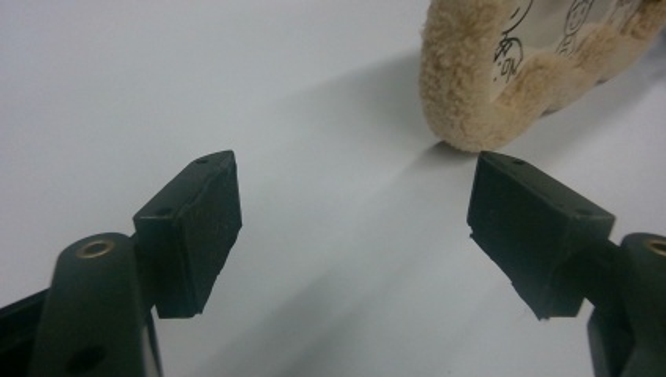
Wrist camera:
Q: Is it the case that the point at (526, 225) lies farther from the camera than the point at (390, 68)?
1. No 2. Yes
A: 1.
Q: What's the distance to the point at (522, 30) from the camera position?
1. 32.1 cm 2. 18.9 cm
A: 2.
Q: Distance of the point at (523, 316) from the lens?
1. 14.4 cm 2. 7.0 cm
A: 1.
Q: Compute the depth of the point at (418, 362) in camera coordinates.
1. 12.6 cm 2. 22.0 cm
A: 1.
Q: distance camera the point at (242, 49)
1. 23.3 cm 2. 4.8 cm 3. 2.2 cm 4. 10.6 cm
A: 1.
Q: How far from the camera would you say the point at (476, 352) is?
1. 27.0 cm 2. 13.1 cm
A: 2.
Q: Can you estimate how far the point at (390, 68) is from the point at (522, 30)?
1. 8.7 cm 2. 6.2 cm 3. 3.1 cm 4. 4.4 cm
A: 1.
